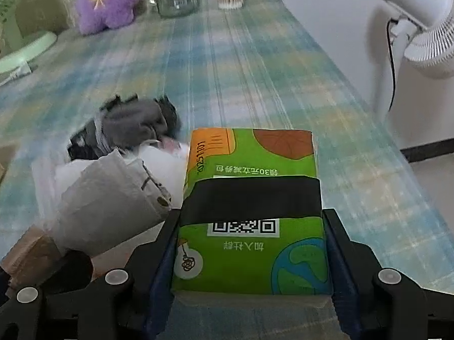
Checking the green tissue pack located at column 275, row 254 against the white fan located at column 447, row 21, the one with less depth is the green tissue pack.
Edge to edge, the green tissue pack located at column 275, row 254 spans 4.8 cm.
